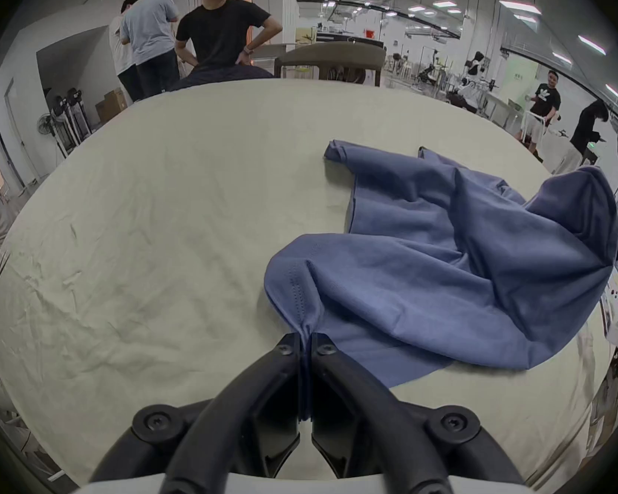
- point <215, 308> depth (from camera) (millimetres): 150
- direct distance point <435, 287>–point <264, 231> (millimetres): 159
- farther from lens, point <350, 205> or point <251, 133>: point <251, 133>
